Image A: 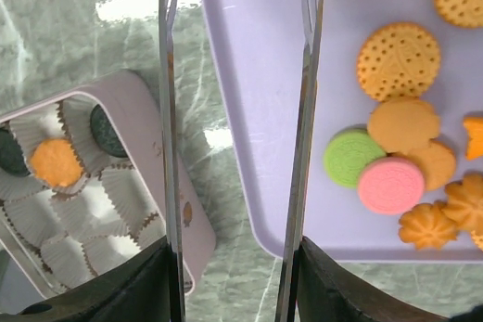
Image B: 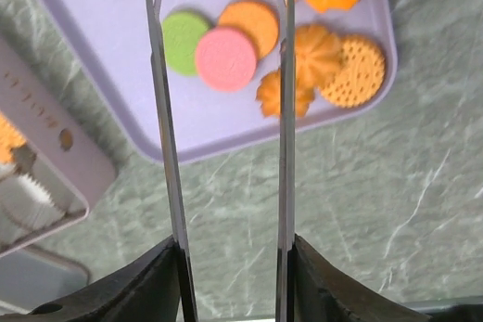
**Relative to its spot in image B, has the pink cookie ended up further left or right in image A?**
right

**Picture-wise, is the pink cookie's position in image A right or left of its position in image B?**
right

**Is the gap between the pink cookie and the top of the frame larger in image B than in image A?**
no

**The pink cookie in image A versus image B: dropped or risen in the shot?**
dropped

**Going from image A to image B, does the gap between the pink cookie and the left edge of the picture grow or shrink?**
shrink

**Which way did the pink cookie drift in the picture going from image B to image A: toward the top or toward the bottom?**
toward the bottom

